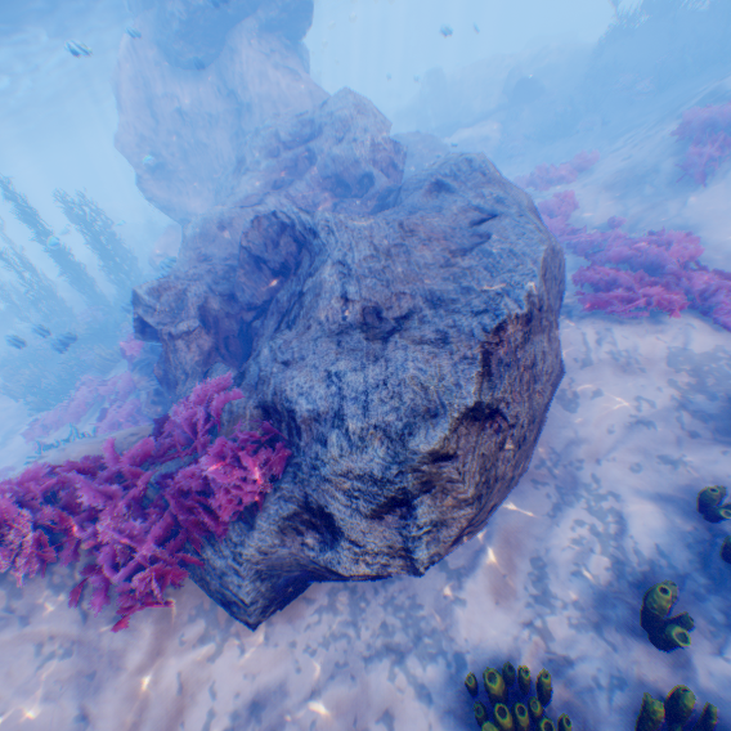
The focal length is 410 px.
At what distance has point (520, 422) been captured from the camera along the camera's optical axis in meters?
4.59

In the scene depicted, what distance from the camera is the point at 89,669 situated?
412 centimetres

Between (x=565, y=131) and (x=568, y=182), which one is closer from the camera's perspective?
(x=568, y=182)

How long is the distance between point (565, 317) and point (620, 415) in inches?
87.9

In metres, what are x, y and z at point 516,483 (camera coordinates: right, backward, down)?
(2.27, -6.19, 1.79)

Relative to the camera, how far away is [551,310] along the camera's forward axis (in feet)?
18.6

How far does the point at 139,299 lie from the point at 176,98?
15062 mm

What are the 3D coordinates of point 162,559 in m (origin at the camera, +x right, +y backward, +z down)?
(-2.34, -4.61, 2.24)

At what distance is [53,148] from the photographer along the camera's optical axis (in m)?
50.2

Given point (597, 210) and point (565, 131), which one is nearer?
point (597, 210)

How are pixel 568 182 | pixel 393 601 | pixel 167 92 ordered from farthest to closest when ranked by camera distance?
pixel 167 92
pixel 568 182
pixel 393 601

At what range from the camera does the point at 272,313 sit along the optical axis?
7413 mm

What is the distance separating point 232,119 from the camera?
18.2 metres

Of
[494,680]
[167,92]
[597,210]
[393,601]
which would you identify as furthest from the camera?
[167,92]

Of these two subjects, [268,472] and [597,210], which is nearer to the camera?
[268,472]

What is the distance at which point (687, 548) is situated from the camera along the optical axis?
4.93 metres

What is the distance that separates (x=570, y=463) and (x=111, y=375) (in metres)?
16.5

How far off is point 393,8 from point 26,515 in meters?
99.5

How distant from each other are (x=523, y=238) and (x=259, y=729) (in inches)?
265

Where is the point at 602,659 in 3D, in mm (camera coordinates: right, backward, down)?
(2403, -4112, 2987)

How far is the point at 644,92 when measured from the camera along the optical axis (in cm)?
2026

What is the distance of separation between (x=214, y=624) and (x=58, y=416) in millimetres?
13831

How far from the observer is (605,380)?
6891 millimetres
